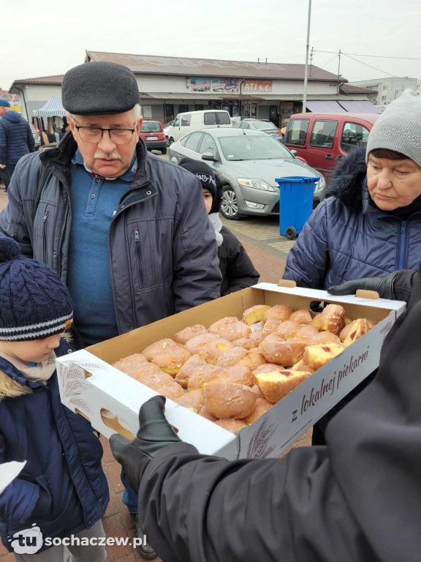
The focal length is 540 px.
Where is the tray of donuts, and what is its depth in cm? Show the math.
Location: (240, 368)
Endpoints: (64, 400), (383, 339)
Span in pixels = √((383 - 64)² + (400 - 339)²) = 325 px
True span ≈ 63.2 cm
Distance = focal length · true span / span in pixels = 540 · 63.2 / 325 = 105.0 cm
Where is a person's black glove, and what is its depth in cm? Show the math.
Location: (144, 440)
Endpoints: (127, 479), (164, 398)
Span in pixels = √((164 - 127)² + (479 - 398)²) = 89 px
True span ≈ 12.6 cm
Distance = focal length · true span / span in pixels = 540 · 12.6 / 89 = 76.4 cm
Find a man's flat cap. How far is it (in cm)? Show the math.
Location: (99, 89)
Endpoints: (61, 91), (138, 88)
Span in pixels = √((138 - 61)² + (91 - 88)²) = 77 px
True span ≈ 16.9 cm
Distance = focal length · true span / span in pixels = 540 · 16.9 / 77 = 118.5 cm
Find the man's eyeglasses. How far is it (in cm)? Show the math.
Location: (99, 132)
Endpoints: (77, 132), (132, 135)
Span in pixels = √((132 - 77)² + (135 - 132)²) = 55 px
True span ≈ 12.5 cm
Distance = focal length · true span / span in pixels = 540 · 12.5 / 55 = 122.7 cm
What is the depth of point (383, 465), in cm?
57.4
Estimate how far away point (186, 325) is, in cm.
120.7
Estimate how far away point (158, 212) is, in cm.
129.8
